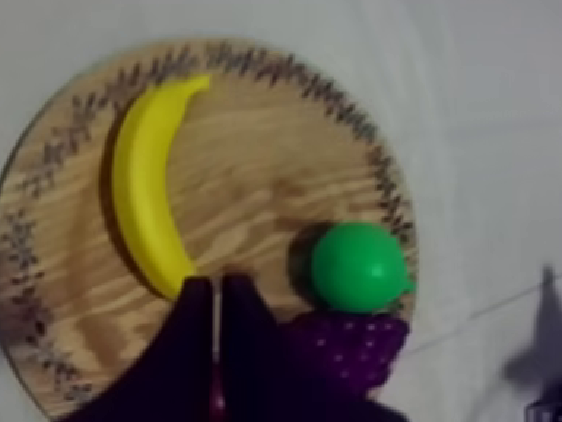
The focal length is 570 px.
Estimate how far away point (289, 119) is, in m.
0.425
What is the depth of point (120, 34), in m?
0.396
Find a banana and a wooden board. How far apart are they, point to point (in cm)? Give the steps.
Banana: pixel (155, 114), depth ~ 35.6 cm
Wooden board: pixel (282, 165), depth ~ 42.1 cm
Gap in the image plane ~ 9.4 cm
Depth gap = 42.1 - 35.6 = 6.5 cm
Straight-line distance = sqrt(gap in the image plane**2 + depth gap**2) = sqrt(9.4**2 + 6.5**2) = 11.4 cm
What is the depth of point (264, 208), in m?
0.413
